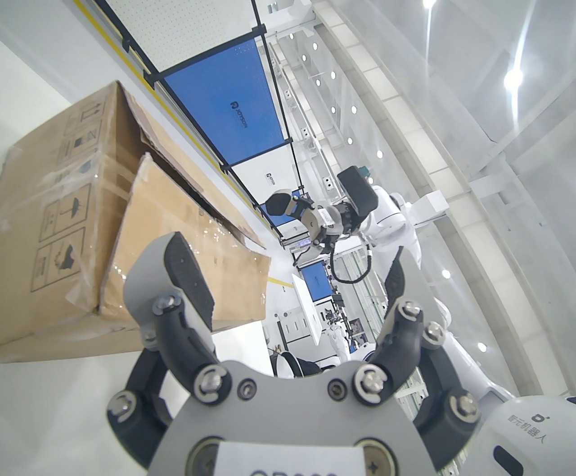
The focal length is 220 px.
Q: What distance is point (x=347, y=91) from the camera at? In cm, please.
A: 627.9
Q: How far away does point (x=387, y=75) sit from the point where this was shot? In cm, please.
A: 539.7
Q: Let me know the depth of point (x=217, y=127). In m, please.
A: 2.611
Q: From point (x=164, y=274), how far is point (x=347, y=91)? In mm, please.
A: 7765
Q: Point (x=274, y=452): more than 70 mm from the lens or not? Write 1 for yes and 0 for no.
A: 0
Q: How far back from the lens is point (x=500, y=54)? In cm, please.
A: 310.3
